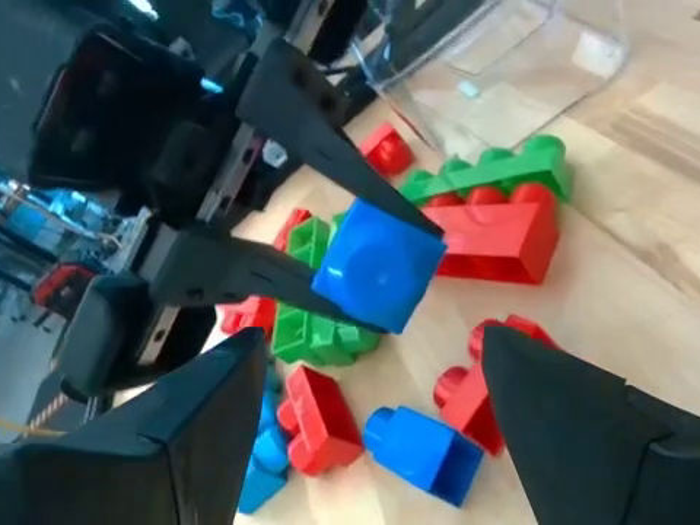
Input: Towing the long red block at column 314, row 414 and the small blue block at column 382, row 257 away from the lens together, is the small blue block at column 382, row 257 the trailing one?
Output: yes
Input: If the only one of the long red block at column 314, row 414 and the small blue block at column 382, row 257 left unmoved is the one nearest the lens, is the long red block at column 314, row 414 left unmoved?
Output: no
